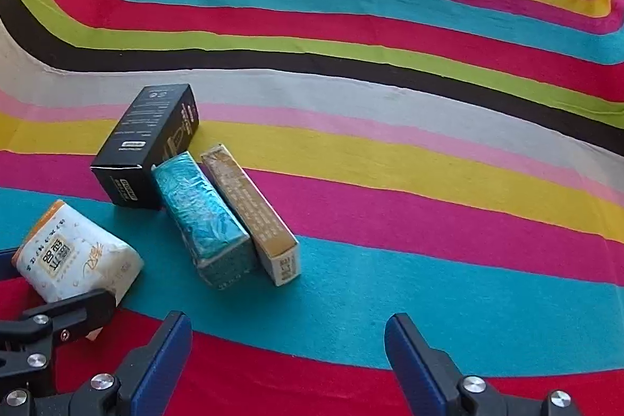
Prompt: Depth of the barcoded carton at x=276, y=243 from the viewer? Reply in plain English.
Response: It's about 5.6 inches away.

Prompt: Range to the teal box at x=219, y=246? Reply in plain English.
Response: 5.5 inches, roughly.

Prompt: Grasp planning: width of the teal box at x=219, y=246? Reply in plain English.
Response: 1.0 inches

